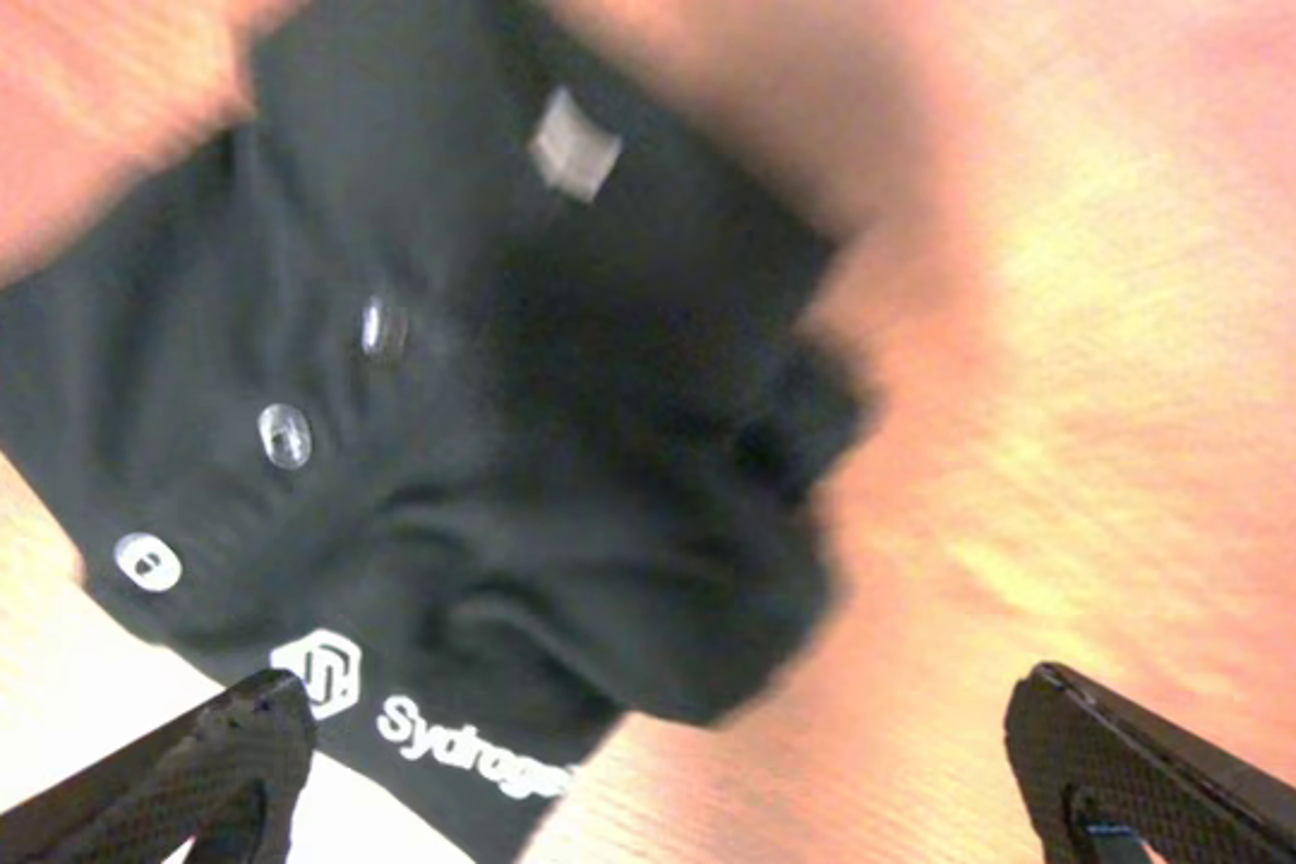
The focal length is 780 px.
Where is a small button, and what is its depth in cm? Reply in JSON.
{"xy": [147, 562], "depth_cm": 23.8}
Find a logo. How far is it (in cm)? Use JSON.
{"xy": [318, 658], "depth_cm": 24.5}
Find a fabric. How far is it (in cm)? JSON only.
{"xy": [414, 409], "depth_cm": 25.1}
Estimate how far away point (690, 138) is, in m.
0.27
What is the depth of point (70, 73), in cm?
24.6
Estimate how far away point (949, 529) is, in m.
0.28
